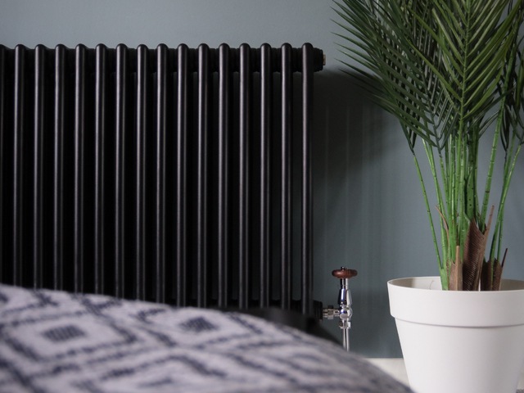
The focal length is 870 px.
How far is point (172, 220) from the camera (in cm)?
194.9
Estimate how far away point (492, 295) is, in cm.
167.8
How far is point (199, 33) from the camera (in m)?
2.051
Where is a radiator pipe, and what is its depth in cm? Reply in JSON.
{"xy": [342, 304], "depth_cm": 191.0}
